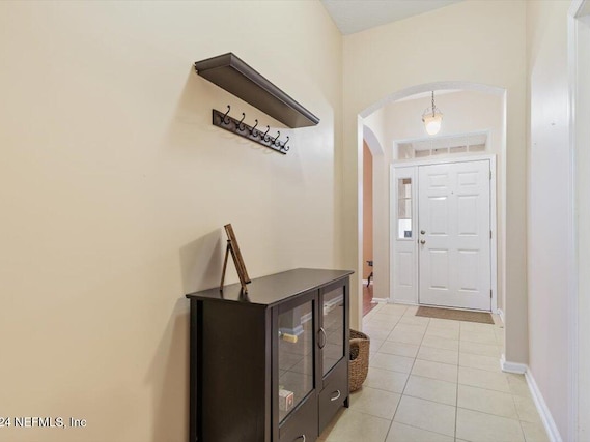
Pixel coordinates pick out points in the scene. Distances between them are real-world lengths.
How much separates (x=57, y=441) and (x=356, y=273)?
2511 millimetres

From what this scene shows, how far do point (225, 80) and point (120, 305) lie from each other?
1.06 meters

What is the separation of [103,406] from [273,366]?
579 millimetres

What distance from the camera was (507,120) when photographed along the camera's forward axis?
2.53m

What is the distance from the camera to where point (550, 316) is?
1.77 meters

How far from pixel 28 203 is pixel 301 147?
1734mm

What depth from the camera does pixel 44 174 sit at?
93 centimetres

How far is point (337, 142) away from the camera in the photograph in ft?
10.0

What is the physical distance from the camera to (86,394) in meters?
1.02

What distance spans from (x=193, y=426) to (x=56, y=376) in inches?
25.1

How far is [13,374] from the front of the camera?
2.83ft

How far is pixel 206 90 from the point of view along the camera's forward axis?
1505mm

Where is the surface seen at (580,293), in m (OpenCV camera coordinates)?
(1.23, 0.31, 1.33)

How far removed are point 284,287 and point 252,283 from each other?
210 mm

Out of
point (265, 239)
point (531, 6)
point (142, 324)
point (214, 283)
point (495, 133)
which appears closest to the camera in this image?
point (142, 324)

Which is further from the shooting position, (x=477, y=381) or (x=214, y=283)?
(x=477, y=381)

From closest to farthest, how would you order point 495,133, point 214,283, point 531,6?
point 214,283, point 531,6, point 495,133

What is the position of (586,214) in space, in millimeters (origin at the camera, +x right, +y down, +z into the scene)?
(1259, -27, 1333)

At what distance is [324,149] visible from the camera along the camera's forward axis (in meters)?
2.72

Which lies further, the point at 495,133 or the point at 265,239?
the point at 495,133

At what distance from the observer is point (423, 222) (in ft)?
15.2

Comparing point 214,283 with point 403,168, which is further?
point 403,168

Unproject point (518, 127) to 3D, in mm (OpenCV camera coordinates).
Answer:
(1794, -747, 2486)
